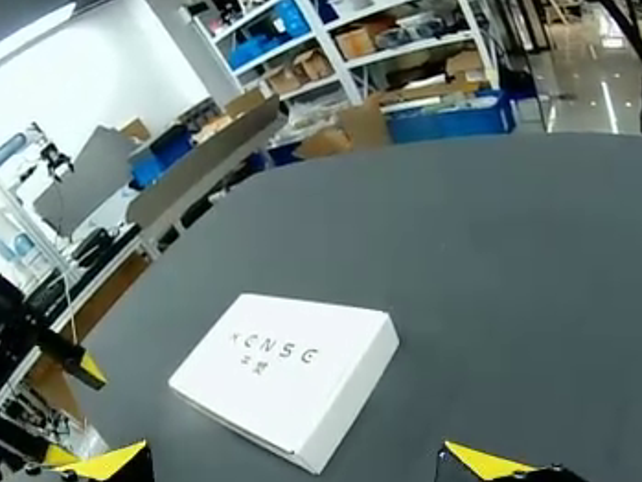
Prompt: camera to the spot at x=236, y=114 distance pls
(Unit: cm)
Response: about 254.3 centimetres

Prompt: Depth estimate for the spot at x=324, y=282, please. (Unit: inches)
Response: about 18.2 inches

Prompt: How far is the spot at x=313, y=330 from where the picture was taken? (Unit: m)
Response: about 0.337 metres

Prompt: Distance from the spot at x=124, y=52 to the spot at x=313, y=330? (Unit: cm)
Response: about 401.5 centimetres

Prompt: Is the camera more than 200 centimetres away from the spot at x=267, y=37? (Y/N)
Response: Y

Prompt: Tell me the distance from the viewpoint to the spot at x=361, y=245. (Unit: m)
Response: about 0.494 metres

